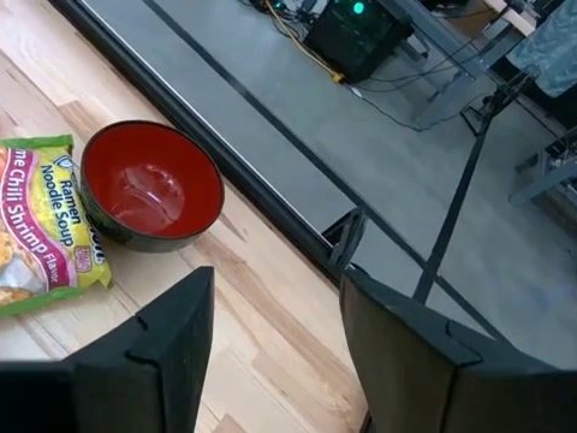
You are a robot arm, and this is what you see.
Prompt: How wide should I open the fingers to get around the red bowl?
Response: 11.6 centimetres.

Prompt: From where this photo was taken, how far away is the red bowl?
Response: 33.8 centimetres.

